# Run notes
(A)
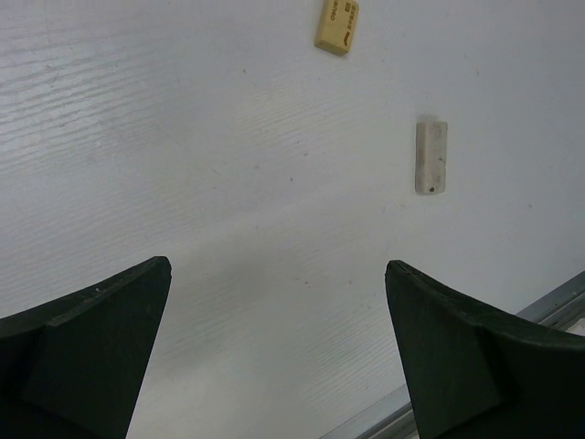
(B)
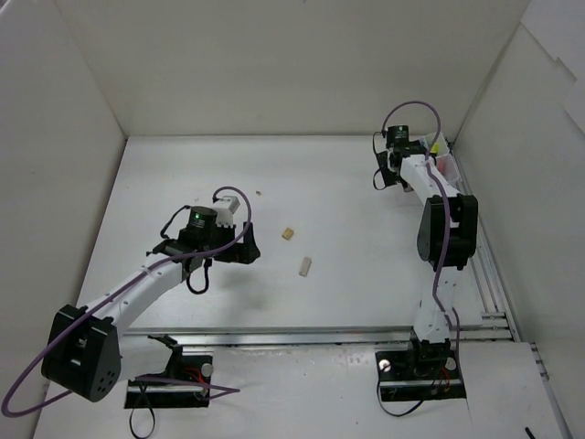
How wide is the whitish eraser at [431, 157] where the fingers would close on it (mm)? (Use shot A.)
I'd say 24 millimeters.
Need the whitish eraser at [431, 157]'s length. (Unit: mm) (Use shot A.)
Somewhere around 55 millimeters.
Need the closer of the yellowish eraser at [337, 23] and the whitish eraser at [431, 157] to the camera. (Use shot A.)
I'd say the yellowish eraser.
